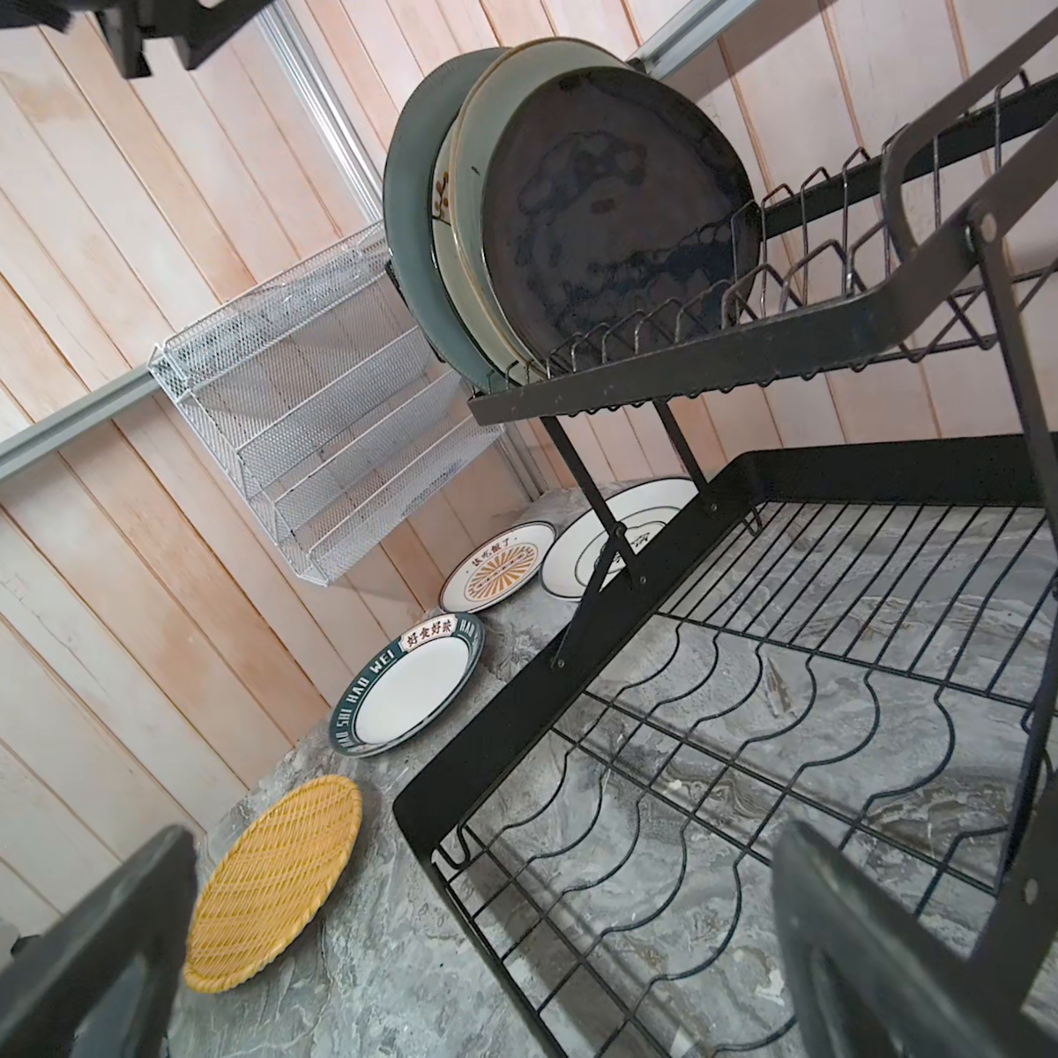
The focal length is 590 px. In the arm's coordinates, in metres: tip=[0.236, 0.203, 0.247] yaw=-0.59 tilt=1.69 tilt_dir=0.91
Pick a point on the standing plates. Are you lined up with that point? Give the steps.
Standing plates: pixel (620, 210)
Where the gripper would land if it went straight down: below the picture
Error right in the picture: about 0.145 m
Error up in the picture: about 0.327 m
Picture right, in the arm's axes = (cos(yaw), sin(yaw)) = (cos(-0.59), sin(-0.59)) = (0.831, -0.556)
Picture up, in the arm's axes = (-sin(yaw), cos(yaw)) = (0.556, 0.831)
Move = error right * picture right + error up * picture up = 0.145 * (0.831, -0.556) + 0.327 * (0.556, 0.831) = (0.302, 0.191) m
New position = tip + move = (0.236, 0.203) + (0.302, 0.191) = (0.538, 0.394) m
Distance to move = sqrt(0.302^2 + 0.191^2) = 0.357 m
Lined up (within 0.02 m)? 0.357 >= 0.02, so no
